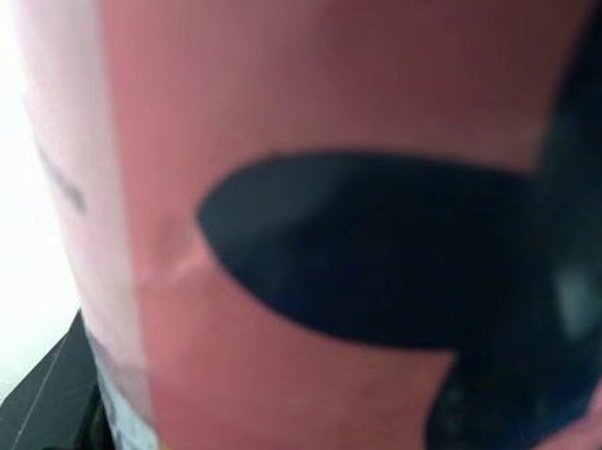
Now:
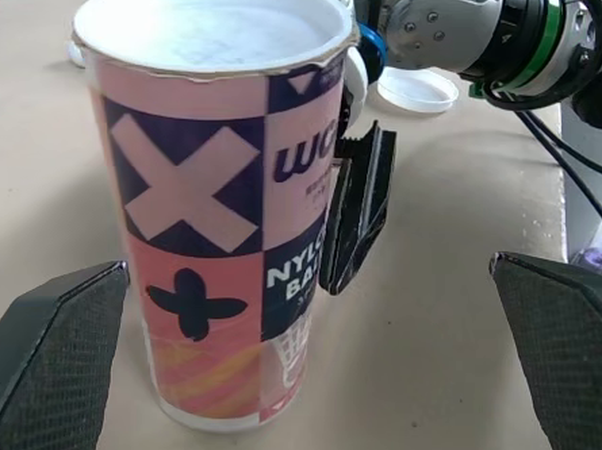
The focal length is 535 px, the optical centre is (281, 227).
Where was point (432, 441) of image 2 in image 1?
out of view
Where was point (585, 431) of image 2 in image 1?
on the gripper
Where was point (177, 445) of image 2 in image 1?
out of view
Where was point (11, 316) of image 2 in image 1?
on the gripper
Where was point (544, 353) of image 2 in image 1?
on the gripper
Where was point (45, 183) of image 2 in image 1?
out of view
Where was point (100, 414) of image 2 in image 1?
on the gripper
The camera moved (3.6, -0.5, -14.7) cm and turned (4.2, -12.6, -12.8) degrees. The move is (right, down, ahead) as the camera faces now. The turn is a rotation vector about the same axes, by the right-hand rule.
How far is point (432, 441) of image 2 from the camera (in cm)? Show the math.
Match in image 1: out of view, so can't triangulate
Depth ≈ 20.8 cm
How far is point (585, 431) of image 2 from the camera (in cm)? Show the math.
Match in image 1: it moves with the camera, so can't triangulate
Depth ≈ 7.2 cm
